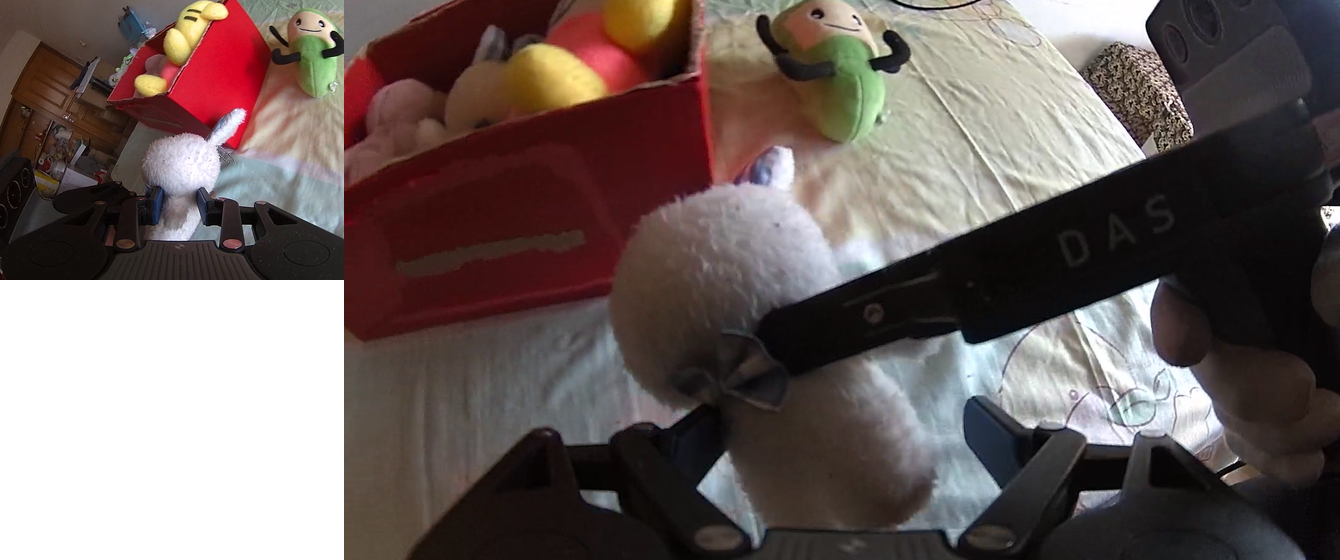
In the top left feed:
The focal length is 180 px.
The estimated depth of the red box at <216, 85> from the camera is 18.5 centimetres.
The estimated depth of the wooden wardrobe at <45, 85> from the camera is 208.2 centimetres.
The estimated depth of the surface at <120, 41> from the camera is 117.7 centimetres.
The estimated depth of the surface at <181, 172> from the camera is 12.6 centimetres.
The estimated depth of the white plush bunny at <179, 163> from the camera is 12.9 centimetres.
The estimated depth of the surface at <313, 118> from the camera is 16.8 centimetres.
